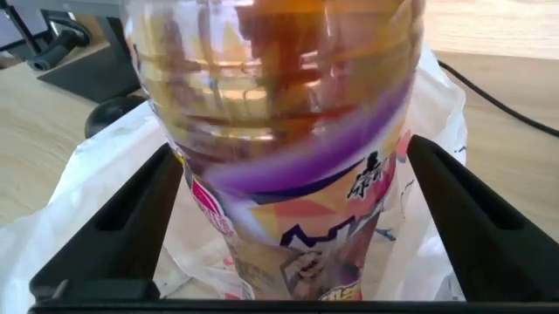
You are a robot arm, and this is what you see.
true distance pixel x=502, y=235 to pixel x=473, y=210:
1.0 cm
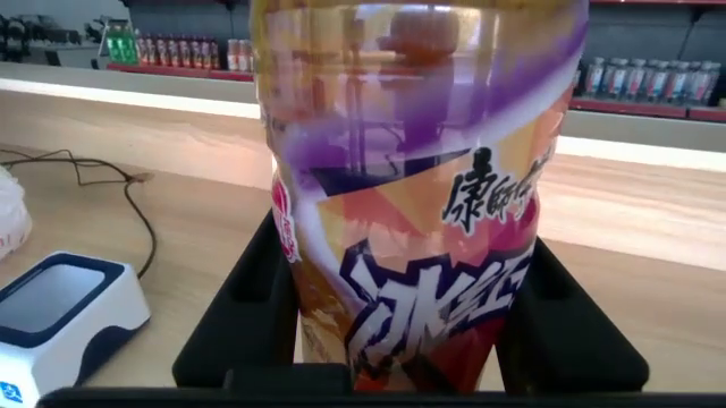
true distance pixel x=315, y=217 to pixel x=457, y=194:
2.7 cm
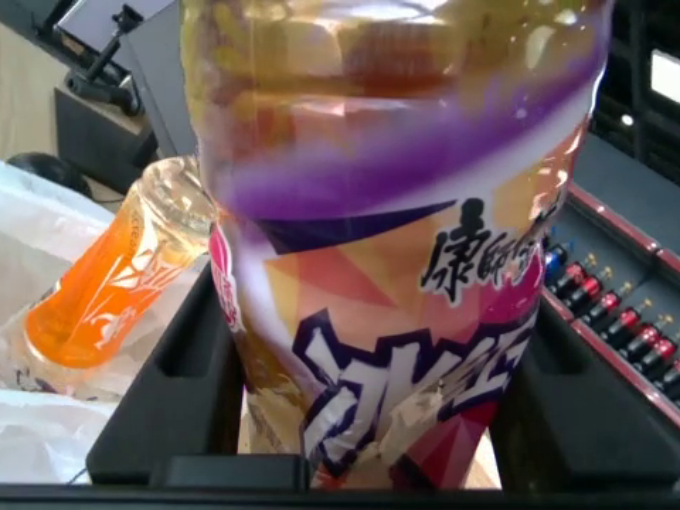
true distance pixel x=636, y=425 to pixel x=224, y=370:
6.7 cm
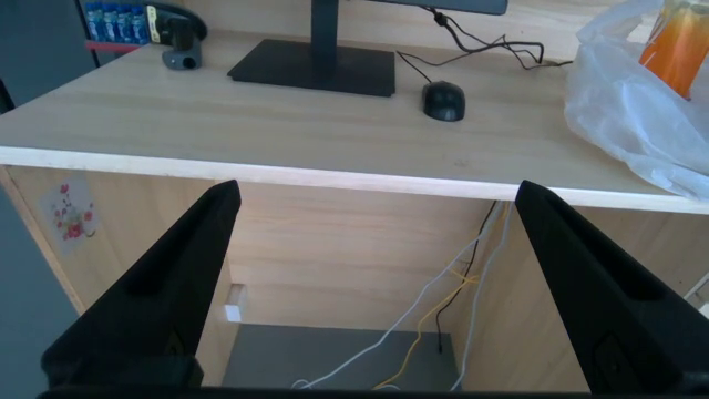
true distance pixel x=80, y=334 to pixel x=347, y=65:
53.5 cm
